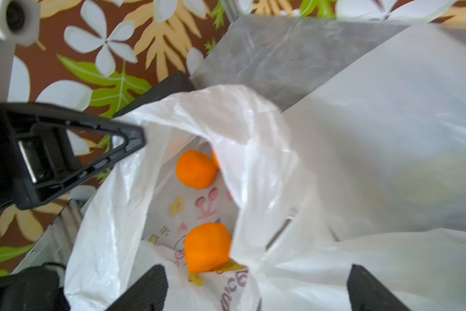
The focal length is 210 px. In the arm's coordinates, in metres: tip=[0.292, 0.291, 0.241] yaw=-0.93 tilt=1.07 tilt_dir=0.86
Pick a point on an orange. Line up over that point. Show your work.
Orange: at (195, 168)
Where the gripper would land: (320, 293)
Error right in the image ≈ -0.183 m
Error up in the image ≈ 0.176 m
Image right, in the arm's axes = (cos(yaw), sin(yaw)) = (cos(-0.93), sin(-0.93)) = (0.598, -0.802)
Image up, in the arm's axes = (-sin(yaw), cos(yaw)) = (0.802, 0.598)
Move = error right × image right + error up × image up = -0.183 × (0.598, -0.802) + 0.176 × (0.802, 0.598) = (0.032, 0.252) m
New position = tip + move = (0.292, 0.291) + (0.032, 0.252) = (0.324, 0.543) m
Distance to move = √(0.032² + 0.252²) = 0.254 m
Lined up before the move (within 0.02 m)? 0.254 ≥ 0.02, so no
